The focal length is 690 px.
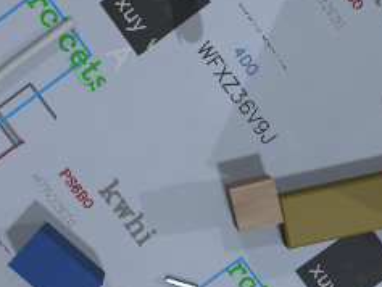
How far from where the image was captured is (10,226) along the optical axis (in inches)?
14.10

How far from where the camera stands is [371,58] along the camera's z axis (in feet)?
1.198

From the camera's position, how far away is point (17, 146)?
1.168ft

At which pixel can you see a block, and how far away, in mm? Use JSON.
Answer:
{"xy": [58, 269], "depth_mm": 337}

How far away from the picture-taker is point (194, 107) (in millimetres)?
361

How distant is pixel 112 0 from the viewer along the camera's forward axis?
355 mm

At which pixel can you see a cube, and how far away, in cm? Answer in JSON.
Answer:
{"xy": [254, 202], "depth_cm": 34.3}

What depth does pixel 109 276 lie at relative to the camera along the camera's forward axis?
363mm

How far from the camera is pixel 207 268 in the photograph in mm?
366
